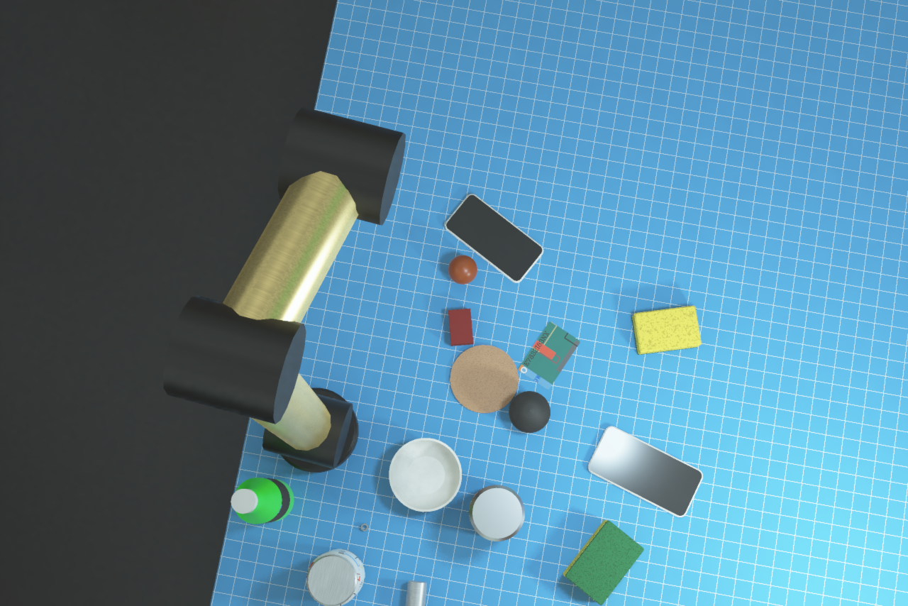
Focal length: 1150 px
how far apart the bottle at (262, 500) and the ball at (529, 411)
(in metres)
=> About 0.39 m apart.
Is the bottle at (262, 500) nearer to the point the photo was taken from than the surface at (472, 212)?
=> Yes.
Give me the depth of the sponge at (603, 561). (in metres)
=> The camera is 1.58 m from the sponge at (603, 561).
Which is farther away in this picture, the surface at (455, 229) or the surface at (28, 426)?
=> That's the surface at (28, 426).
